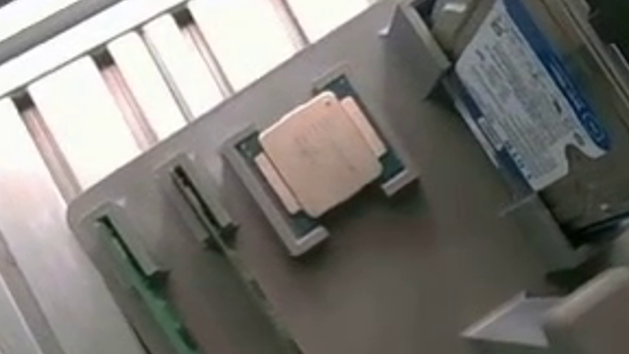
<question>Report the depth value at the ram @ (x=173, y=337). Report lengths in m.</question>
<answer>Approx. 0.346 meters</answer>
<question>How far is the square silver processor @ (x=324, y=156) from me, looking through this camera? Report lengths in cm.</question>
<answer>Approx. 36.0 centimeters</answer>
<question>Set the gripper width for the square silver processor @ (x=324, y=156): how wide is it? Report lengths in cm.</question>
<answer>Approx. 4.8 centimeters</answer>
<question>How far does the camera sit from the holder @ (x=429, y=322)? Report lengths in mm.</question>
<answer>Approx. 374 millimeters</answer>
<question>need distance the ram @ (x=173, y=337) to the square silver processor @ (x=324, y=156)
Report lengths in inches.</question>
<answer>Approx. 3.8 inches</answer>
